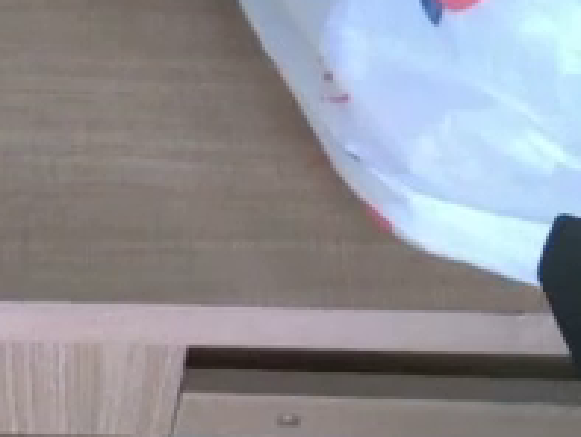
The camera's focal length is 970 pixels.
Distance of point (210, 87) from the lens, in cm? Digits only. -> 42.0
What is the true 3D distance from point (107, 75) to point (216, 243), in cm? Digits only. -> 9.7
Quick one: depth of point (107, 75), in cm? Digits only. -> 41.2
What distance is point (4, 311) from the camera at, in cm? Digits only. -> 33.6
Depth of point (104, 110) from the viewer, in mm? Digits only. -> 400
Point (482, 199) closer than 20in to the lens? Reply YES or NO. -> YES
